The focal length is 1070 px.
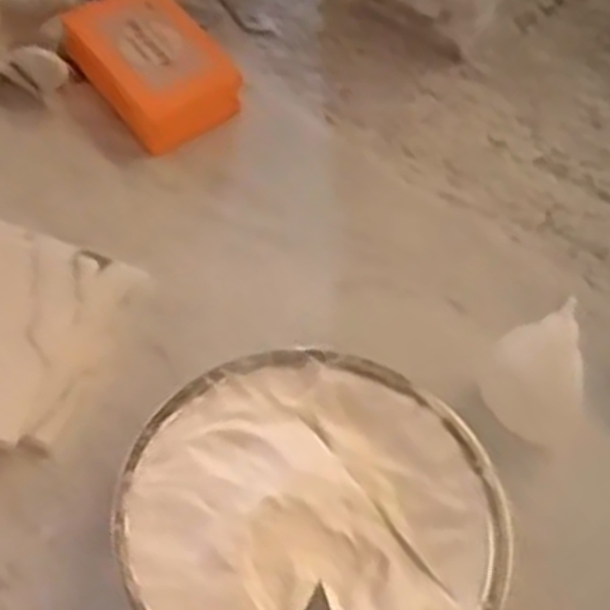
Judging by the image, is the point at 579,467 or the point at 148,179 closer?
the point at 579,467

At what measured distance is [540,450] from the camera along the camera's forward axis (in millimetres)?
493

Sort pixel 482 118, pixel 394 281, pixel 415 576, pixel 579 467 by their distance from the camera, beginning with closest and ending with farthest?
pixel 415 576 < pixel 579 467 < pixel 394 281 < pixel 482 118

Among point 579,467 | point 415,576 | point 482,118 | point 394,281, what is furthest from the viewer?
point 482,118

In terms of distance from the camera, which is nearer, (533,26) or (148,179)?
(148,179)

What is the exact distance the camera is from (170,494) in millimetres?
422

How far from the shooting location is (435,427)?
0.45m

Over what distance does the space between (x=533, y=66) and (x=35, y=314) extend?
1.077 ft

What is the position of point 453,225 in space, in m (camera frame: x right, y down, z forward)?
(0.076, -0.041, 0.565)

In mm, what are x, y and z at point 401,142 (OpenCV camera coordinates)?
(53, -90, 598)

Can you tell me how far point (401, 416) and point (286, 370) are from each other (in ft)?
0.17

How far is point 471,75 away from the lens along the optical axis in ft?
2.07

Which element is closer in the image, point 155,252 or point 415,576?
point 415,576

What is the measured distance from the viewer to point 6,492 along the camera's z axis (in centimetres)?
46.1

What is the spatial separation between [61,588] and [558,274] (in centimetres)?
28.9

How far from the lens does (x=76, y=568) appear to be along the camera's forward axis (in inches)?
17.46

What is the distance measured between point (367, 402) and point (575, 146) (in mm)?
234

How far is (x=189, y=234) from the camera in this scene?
0.54 metres

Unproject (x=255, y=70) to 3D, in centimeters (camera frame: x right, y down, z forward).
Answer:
(-2.9, -13.5, 61.7)

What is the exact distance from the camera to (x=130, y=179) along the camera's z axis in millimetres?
556

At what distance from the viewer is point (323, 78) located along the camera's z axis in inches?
24.61

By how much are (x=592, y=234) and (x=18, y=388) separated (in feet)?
1.00

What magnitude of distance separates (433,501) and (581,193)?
0.23 meters
